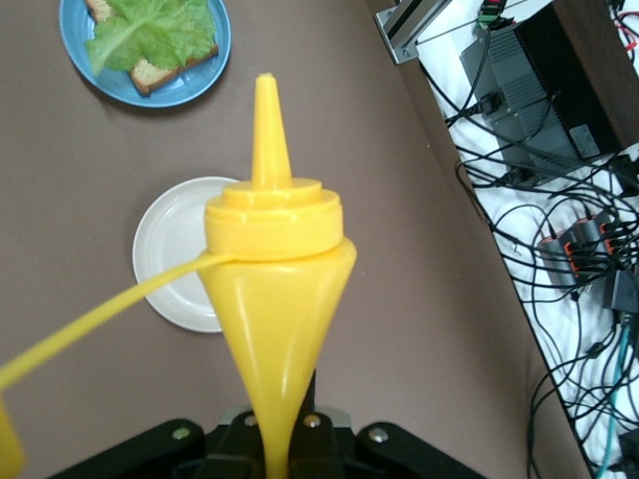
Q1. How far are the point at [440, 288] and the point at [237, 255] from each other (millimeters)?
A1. 564 mm

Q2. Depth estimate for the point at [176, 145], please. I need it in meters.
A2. 0.531 m

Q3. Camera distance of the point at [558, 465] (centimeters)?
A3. 66.4 cm

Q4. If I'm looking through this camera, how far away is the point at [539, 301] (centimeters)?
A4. 65.8 cm

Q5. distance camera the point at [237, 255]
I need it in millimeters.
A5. 99 mm

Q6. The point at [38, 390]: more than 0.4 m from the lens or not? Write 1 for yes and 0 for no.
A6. 1

